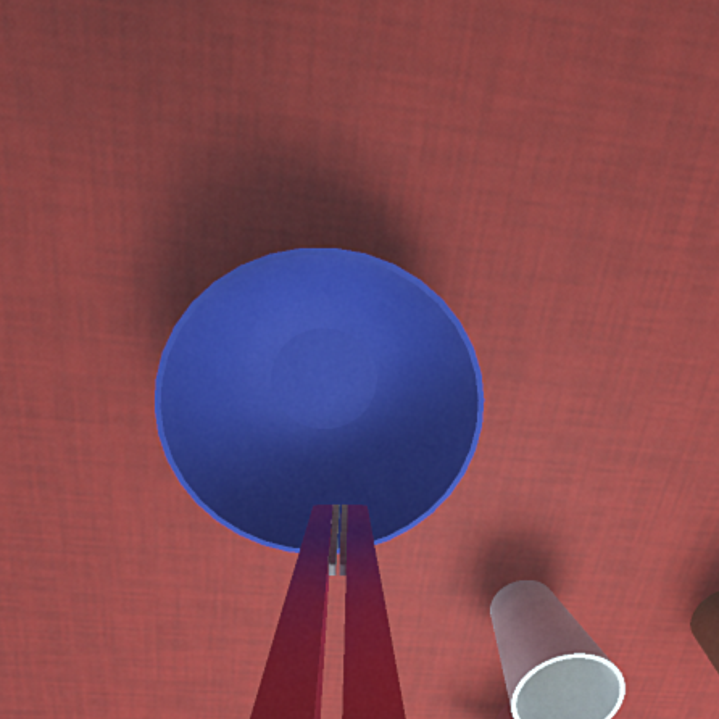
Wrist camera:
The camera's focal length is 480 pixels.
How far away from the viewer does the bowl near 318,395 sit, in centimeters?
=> 30.6 centimeters
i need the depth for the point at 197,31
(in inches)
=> 10.0 inches
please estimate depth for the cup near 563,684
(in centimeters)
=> 32.7 centimeters
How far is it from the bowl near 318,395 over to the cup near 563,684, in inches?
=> 10.5 inches
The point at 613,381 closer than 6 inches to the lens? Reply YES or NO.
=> NO
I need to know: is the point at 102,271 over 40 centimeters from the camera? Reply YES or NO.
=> NO
